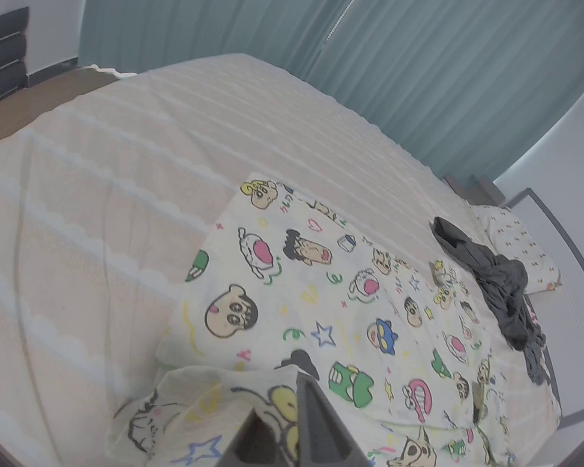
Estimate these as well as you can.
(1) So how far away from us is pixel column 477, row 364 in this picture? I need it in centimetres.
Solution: It's about 27.7 centimetres away.
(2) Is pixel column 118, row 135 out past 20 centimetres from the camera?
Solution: Yes
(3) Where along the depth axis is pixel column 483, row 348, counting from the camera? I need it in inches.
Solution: 11.7 inches from the camera.
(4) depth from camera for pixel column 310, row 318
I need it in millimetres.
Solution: The camera is 204 millimetres from pixel column 310, row 318.
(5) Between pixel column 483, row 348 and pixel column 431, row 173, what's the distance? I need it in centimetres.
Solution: Just about 112.7 centimetres.
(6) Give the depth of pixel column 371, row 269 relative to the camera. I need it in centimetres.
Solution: 29.2 centimetres or so.
